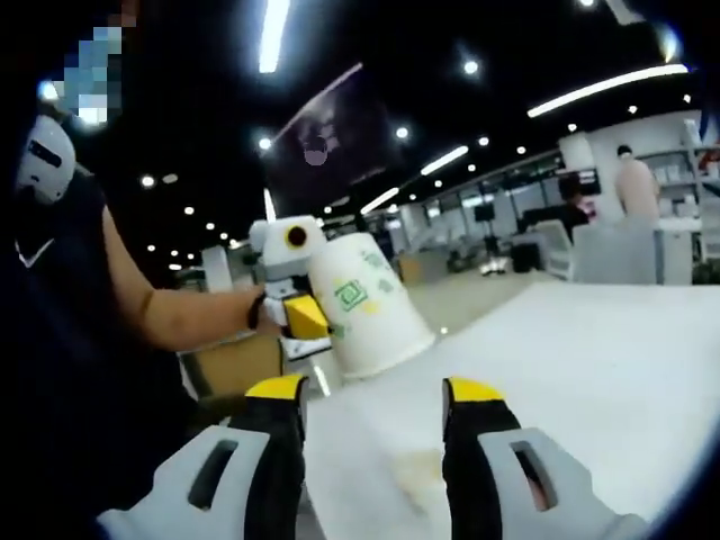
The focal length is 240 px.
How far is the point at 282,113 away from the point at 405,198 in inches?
166.39

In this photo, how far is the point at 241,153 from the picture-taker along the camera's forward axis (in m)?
2.67

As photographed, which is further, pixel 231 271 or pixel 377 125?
pixel 231 271

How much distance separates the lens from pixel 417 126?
3254 millimetres

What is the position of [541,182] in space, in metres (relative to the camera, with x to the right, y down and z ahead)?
(3.765, -2.016, 4.013)

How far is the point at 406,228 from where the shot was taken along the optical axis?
605.6 cm

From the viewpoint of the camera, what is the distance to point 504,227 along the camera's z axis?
489.5cm

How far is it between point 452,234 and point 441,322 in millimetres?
3171

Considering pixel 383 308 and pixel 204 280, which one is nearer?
pixel 383 308

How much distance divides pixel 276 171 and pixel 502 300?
10.827 feet

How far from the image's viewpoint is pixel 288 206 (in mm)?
791

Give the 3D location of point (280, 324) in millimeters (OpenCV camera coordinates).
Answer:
(-76, 42, 187)

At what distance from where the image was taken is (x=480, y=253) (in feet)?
17.48

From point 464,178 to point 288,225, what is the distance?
5.90 metres

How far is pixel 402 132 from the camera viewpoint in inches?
109.00

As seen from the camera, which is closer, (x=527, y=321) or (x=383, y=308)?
(x=383, y=308)

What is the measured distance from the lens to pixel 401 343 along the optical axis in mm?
128

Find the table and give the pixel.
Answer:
[585,371]
